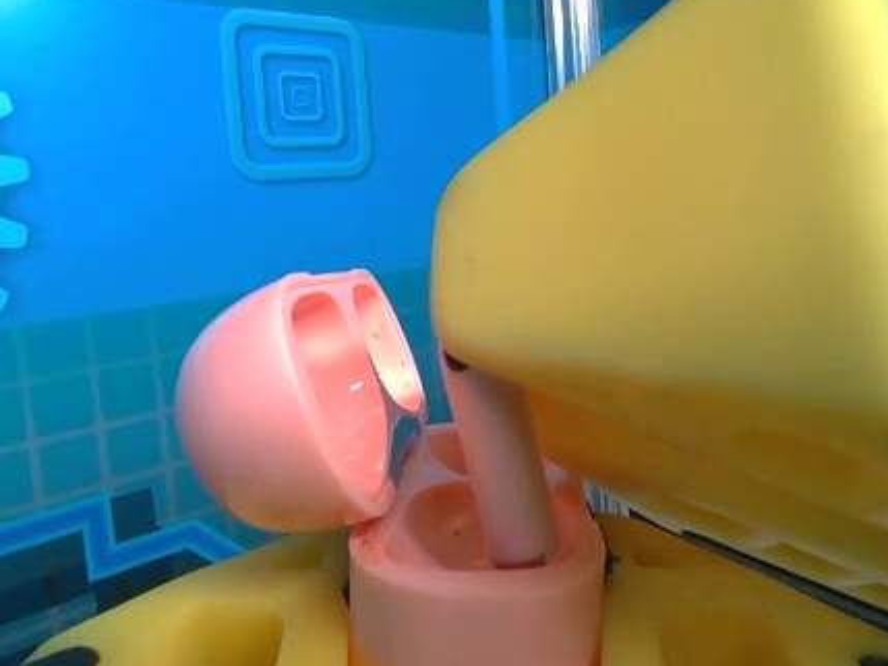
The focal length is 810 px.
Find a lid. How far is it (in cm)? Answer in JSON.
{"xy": [294, 404], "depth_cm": 6.6}
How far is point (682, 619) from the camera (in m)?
0.07
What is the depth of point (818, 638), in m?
0.07
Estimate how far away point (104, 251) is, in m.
0.48
